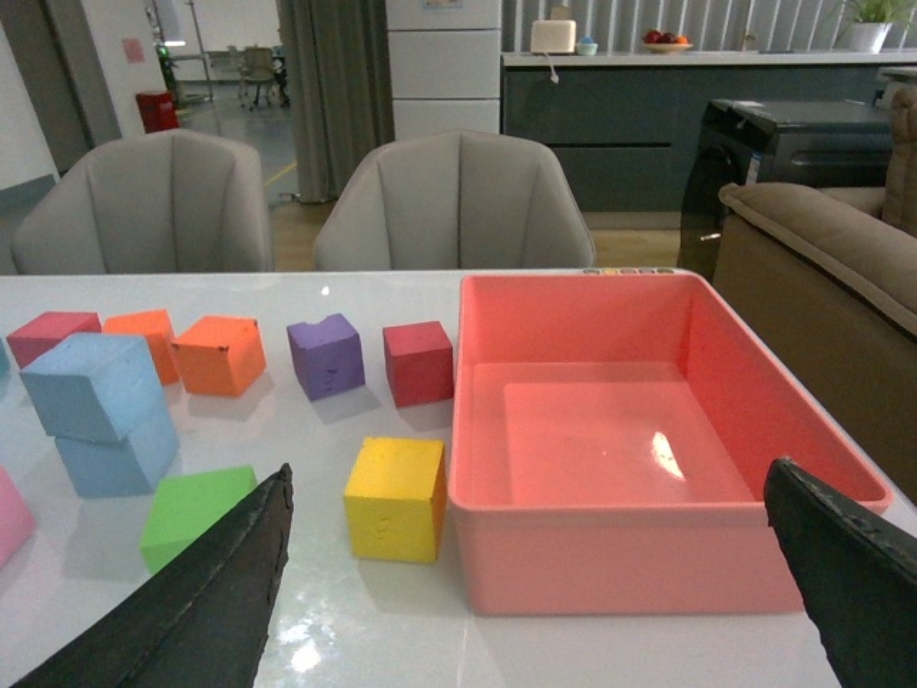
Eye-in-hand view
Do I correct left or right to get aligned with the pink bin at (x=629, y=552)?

Right

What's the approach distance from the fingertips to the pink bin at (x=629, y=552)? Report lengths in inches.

About 5.8 in

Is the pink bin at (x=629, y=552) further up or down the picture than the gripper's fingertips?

Down

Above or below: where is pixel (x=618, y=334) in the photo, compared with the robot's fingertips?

Above

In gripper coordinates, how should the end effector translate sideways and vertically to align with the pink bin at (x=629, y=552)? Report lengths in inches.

Right: 3.5 in, down: 7.6 in

